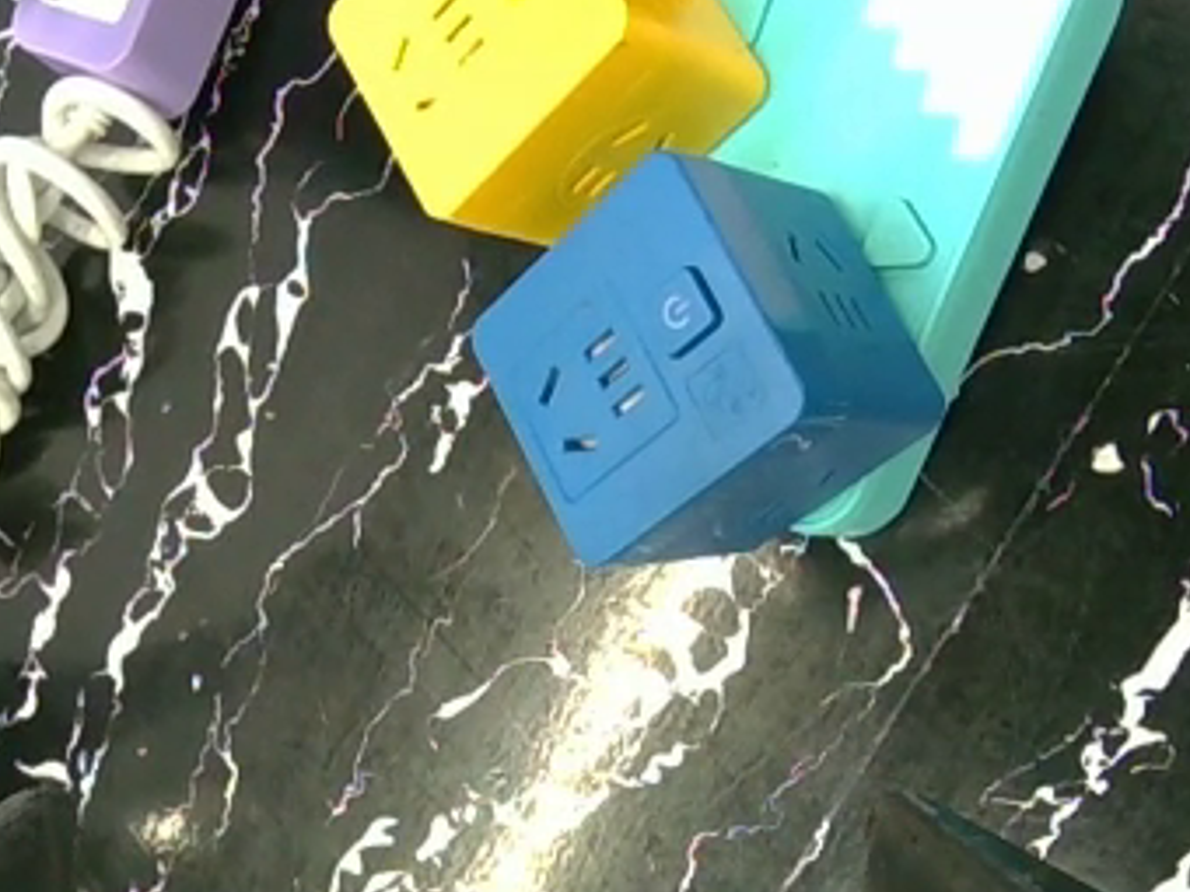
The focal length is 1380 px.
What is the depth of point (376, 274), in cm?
39.2
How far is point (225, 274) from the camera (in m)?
0.415
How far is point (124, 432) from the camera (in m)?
0.432
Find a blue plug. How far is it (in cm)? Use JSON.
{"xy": [705, 365], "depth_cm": 24.4}
